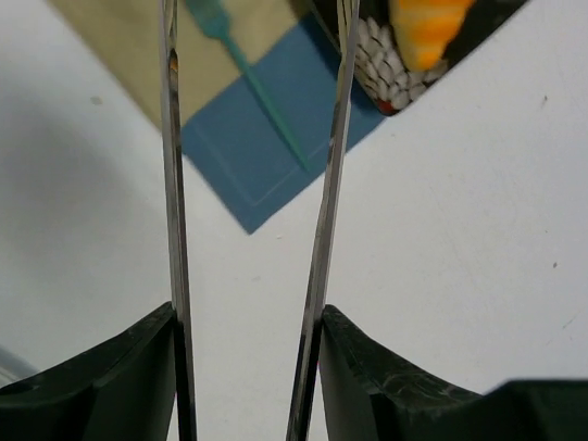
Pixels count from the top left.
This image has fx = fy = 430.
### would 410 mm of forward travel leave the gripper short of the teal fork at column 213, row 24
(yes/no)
No

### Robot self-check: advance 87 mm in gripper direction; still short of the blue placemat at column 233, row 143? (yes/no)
Yes

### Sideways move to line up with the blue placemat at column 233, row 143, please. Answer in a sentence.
The side-to-side move that centers the gripper on the blue placemat at column 233, row 143 is 22 mm left.

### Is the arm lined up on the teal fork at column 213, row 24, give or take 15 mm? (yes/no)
No

